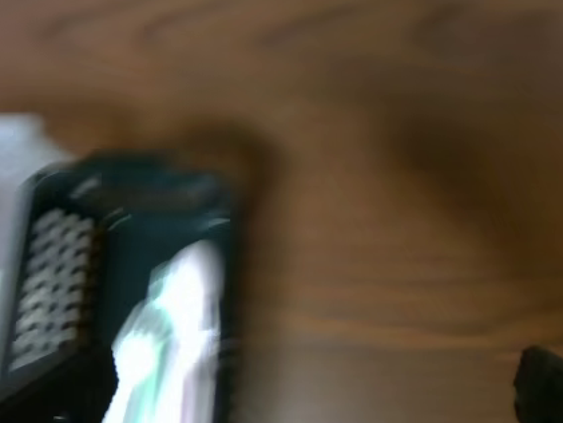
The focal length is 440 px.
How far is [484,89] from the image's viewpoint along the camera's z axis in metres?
0.335

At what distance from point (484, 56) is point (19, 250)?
0.358m

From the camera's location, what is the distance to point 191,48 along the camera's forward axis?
14.90 inches

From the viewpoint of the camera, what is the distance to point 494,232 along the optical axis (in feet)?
1.018

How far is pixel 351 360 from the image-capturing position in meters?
0.304

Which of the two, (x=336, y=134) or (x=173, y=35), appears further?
(x=173, y=35)

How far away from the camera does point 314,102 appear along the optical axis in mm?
352

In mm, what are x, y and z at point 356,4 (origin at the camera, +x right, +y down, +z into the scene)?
(64, -176, 367)

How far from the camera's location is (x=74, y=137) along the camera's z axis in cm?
37.4

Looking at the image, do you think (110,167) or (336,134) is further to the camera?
(336,134)

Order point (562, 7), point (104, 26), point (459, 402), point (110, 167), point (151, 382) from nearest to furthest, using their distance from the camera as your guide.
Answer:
point (110, 167), point (459, 402), point (151, 382), point (562, 7), point (104, 26)

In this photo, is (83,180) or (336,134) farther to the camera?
(336,134)

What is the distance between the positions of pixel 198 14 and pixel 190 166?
0.461 feet

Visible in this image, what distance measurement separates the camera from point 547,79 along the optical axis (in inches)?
12.99

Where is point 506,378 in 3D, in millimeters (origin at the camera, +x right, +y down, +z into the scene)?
(155, 115, 287)

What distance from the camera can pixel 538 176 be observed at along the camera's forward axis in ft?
1.033

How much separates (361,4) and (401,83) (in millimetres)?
81

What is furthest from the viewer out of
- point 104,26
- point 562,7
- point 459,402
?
point 104,26

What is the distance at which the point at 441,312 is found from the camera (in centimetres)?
30.3

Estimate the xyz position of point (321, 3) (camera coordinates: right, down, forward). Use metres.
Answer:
(0.035, -0.178, 0.371)

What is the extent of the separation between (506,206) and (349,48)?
0.178 m

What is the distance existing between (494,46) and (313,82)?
0.150m

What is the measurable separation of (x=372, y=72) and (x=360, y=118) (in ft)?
0.135
